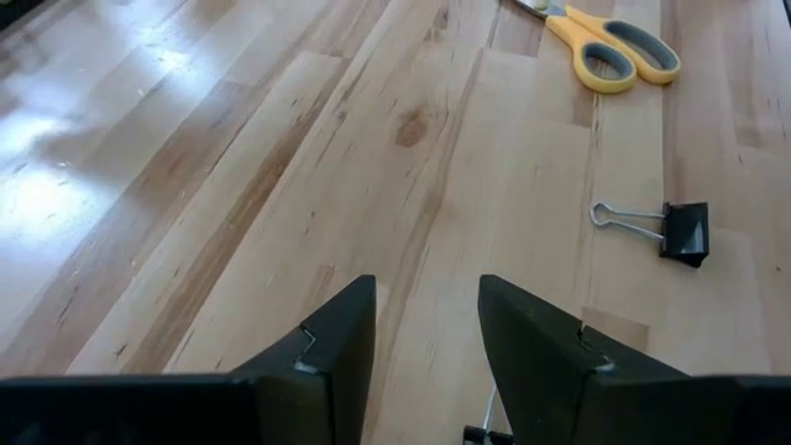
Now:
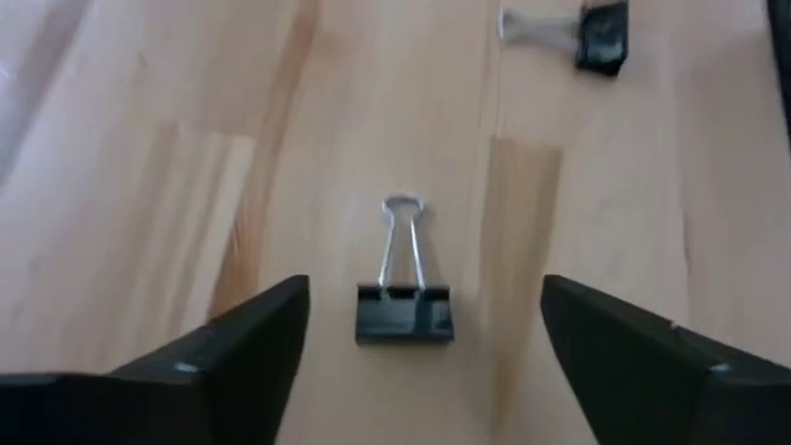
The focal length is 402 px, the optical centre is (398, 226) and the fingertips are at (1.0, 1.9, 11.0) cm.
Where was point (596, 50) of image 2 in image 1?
[678, 242]
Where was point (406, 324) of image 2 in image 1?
out of view
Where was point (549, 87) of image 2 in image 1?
[636, 270]
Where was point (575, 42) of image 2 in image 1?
[659, 234]
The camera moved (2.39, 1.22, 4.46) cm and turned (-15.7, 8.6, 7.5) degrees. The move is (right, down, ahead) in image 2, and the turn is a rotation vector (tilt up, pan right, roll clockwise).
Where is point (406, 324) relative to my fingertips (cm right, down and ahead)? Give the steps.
In image 1: out of view, so can't triangulate
Estimated depth: about 14.0 cm
Right of the camera = (x - centre x) * depth / focal length = (406 - 398) * 14.0 / 402 = 0.3 cm
Down from the camera = (y - centre y) * depth / focal length = (324 - 226) * 14.0 / 402 = 3.4 cm
Offset = (right, down, depth) - fingertips = (0.3, 3.4, 14.0) - (1.0, 1.9, 11.0) = (-0.7, 1.5, 3.0) cm
Is that point where the fingertips would close? no
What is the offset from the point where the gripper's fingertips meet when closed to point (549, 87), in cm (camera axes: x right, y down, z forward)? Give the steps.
In image 1: (636, 270)
Lens distortion: small
With the camera's turn undone = (636, 270) rotated by (15.7, -8.6, -7.5) degrees = (560, 134)
Shift in y = 134 - 87 = 47 px
Pixels from centre = 134 - 226 = -92 px
Depth = (focal length * move down - pixels from centre * move ahead) / shift = (402 * 1.22 - (-92) * 4.46) / 47 = (490.44 - (-410.32)) / 47 = 900.76 / 47 = 19.2 cm
Right of the camera = (x - centre x) * depth / focal length = (549 - 398) * 19.2 / 402 = 7.2 cm
Down from the camera = (y - centre y) * depth / focal length = (87 - 226) * 19.2 / 402 = -6.6 cm
Offset = (right, down, depth) - fingertips = (7.2, -6.6, 19.2) - (1.0, 1.9, 11.0) = (6.2, -8.5, 8.2) cm
Is that point where the fingertips would close? no
